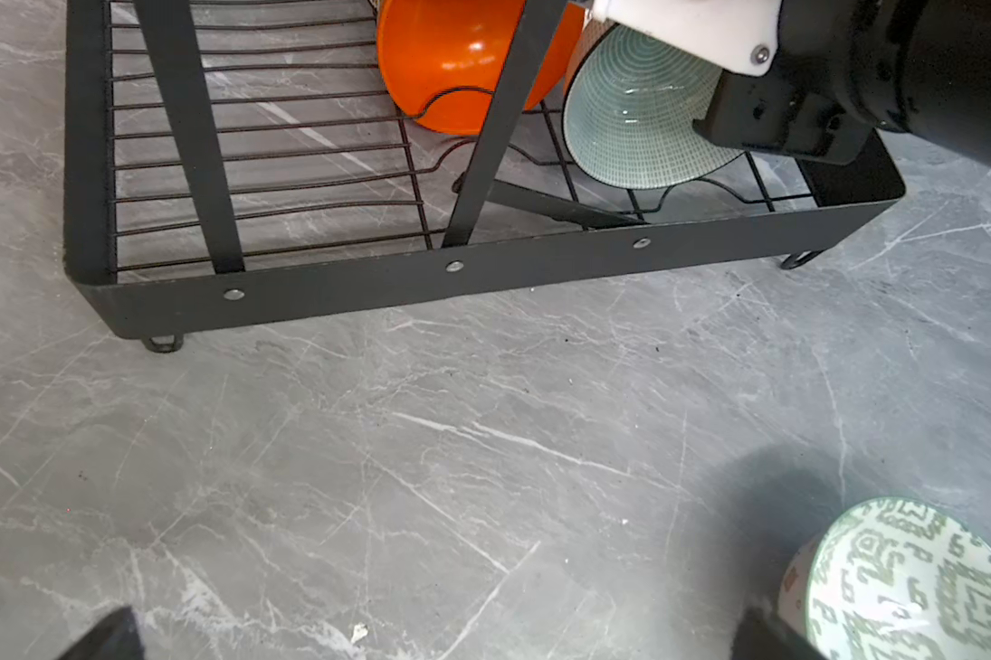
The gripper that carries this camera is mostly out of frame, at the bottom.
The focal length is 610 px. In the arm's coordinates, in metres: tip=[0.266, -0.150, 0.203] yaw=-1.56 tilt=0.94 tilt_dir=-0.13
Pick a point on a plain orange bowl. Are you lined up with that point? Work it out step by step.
Plain orange bowl: at (448, 12)
Going straight down, the gripper lands at: (351, 629)
Error right in the image ≈ 0.031 m
Error up in the image ≈ 0.275 m
Image right, in the arm's axes = (cos(yaw), sin(yaw)) = (cos(-1.56), sin(-1.56)) = (0.011, -1.000)
Image up, in the arm's axes = (-sin(yaw), cos(yaw)) = (1.000, 0.011)
Move = error right * image right + error up * image up = 0.031 * (0.011, -1.000) + 0.275 * (1.000, 0.011) = (0.275, -0.028) m
New position = tip + move = (0.266, -0.150) + (0.275, -0.028) = (0.541, -0.178) m
Length of the move = sqrt(0.275^2 + (-0.028)^2) = 0.276 m
Lined up (within 0.02 m)? 0.276 >= 0.02, so no
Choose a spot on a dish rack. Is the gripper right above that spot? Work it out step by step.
Dish rack: at (261, 201)
Going straight down, the gripper lands at: (351, 629)
Error right in the image ≈ -0.061 m
Error up in the image ≈ 0.196 m
Image right, in the arm's axes = (cos(yaw), sin(yaw)) = (cos(-1.56), sin(-1.56)) = (0.011, -1.000)
Image up, in the arm's axes = (-sin(yaw), cos(yaw)) = (1.000, 0.011)
Move = error right * image right + error up * image up = -0.061 * (0.011, -1.000) + 0.196 * (1.000, 0.011) = (0.195, 0.063) m
New position = tip + move = (0.266, -0.150) + (0.195, 0.063) = (0.461, -0.087) m
Length of the move = sqrt(0.195^2 + 0.063^2) = 0.205 m
Lined up (within 0.02 m)? 0.205 >= 0.02, so no
